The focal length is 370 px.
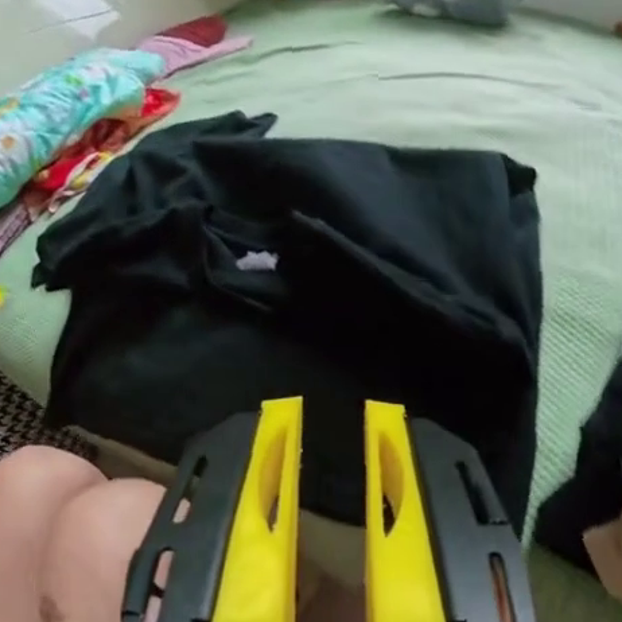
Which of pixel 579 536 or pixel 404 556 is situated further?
pixel 579 536

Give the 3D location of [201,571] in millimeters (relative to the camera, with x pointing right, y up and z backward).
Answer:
(-22, -48, -58)

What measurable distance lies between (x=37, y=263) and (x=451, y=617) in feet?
2.24

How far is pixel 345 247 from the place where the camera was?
0.26m

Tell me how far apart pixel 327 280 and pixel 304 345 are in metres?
0.05

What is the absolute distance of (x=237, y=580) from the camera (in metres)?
0.06

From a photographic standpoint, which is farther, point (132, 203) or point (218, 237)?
point (132, 203)

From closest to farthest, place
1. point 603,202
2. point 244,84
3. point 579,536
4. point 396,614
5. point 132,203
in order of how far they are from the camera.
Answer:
point 396,614 < point 579,536 < point 603,202 < point 132,203 < point 244,84

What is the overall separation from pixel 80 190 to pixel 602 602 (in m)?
0.86

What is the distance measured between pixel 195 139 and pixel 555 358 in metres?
0.47

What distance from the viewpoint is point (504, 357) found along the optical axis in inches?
8.65

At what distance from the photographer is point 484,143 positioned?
416 mm

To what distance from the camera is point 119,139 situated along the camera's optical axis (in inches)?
27.06

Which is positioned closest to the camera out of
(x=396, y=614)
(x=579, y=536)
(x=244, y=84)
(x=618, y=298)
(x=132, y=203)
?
(x=396, y=614)

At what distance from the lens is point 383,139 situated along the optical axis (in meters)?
0.45

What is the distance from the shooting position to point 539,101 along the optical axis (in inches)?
18.57

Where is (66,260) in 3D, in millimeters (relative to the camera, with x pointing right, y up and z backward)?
(-320, 83, -448)

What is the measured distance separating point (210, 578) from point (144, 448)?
0.30m

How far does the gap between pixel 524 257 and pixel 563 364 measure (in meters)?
0.10

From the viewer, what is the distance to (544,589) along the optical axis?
160 mm

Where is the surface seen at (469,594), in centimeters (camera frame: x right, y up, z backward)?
(2.9, -5.0, -5.0)

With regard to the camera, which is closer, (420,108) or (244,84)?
(420,108)

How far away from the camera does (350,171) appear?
0.38 m
